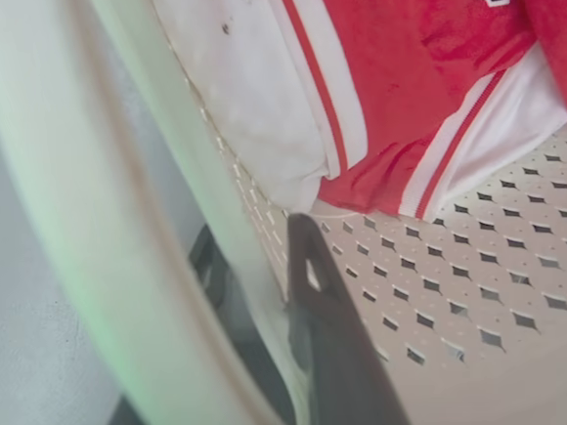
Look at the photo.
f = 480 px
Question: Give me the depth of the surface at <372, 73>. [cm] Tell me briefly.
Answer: Estimated at 20.8 cm.

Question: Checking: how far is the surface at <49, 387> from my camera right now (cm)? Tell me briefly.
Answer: Close to 41.4 cm.

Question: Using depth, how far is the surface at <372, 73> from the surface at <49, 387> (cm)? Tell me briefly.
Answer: Approximately 38.3 cm.

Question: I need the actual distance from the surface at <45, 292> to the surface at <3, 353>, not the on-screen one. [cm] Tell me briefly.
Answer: Around 6.6 cm.

